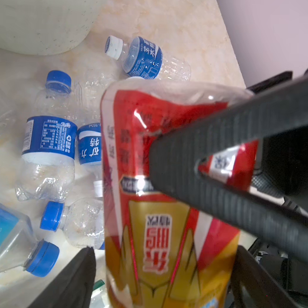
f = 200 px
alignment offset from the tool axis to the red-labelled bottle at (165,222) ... right by 0.00 m, then up by 0.04 m
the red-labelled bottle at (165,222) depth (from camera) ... 0.07 m
